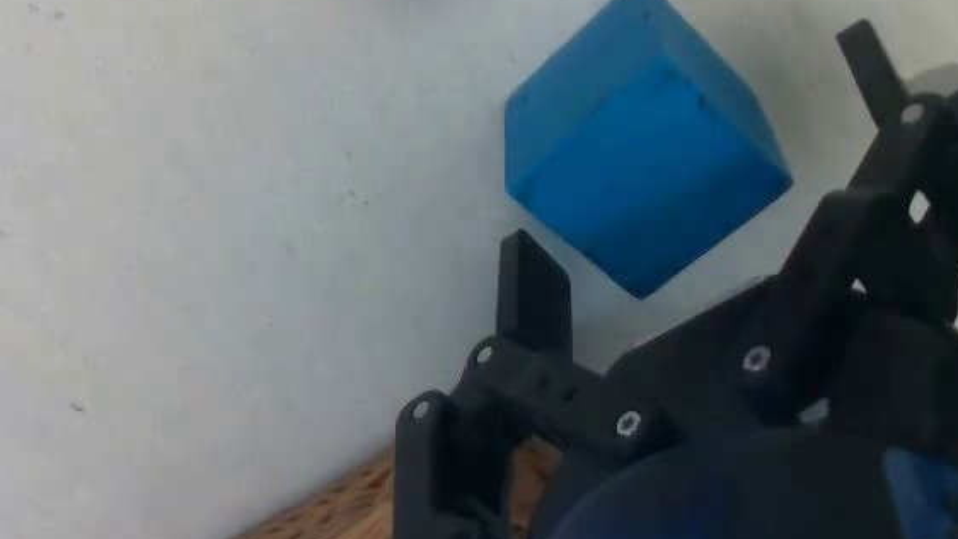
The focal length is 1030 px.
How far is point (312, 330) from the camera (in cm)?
32.6
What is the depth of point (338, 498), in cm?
34.8
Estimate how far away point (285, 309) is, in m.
0.321
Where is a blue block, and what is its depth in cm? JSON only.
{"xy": [645, 154], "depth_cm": 23.5}
